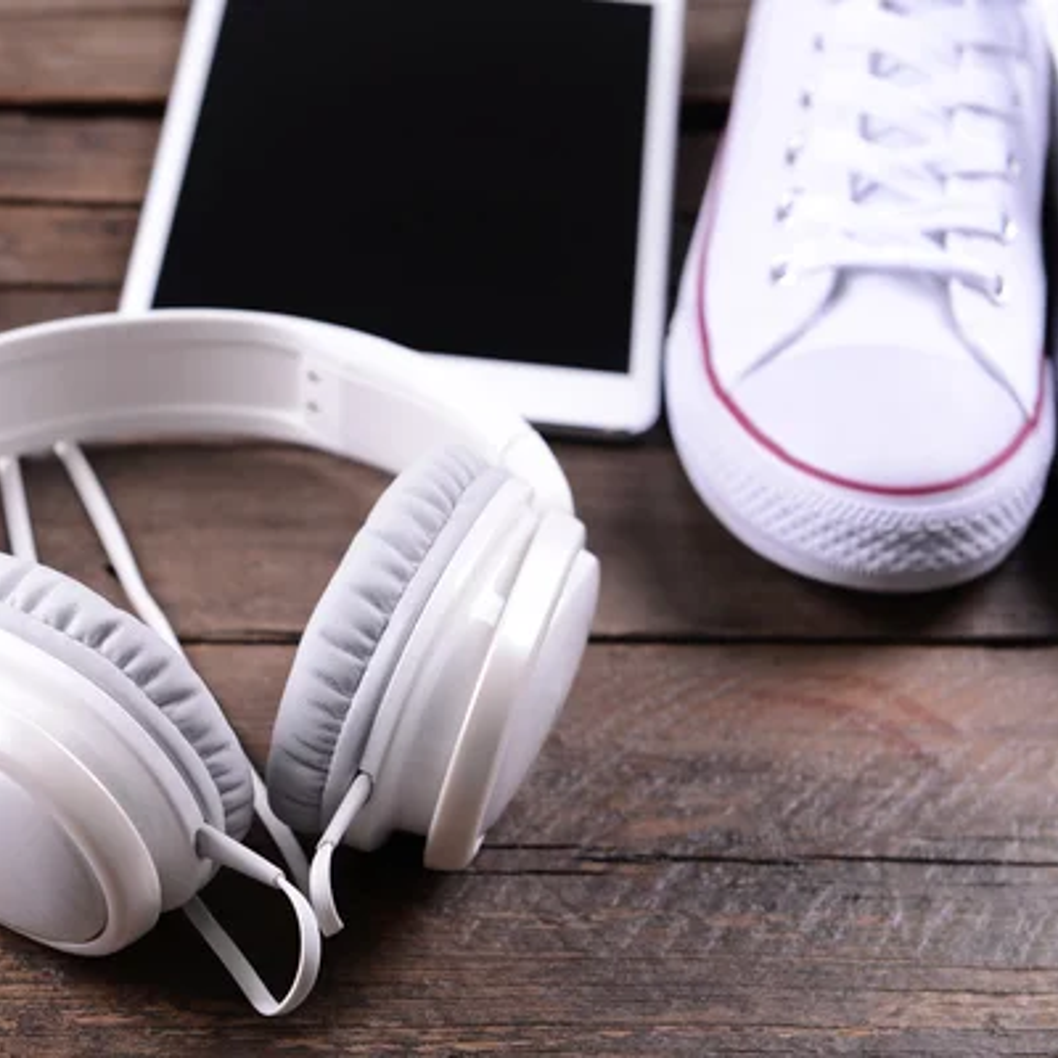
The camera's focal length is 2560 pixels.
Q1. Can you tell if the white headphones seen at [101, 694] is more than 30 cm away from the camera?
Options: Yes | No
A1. Yes

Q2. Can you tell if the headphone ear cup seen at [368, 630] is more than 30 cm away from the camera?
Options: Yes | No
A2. Yes

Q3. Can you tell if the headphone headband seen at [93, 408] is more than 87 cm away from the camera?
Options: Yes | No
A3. No

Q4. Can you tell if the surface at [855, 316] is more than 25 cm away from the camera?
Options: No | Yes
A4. Yes

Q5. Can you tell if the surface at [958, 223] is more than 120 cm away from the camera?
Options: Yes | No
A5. No

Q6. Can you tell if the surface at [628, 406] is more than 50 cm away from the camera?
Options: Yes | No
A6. Yes

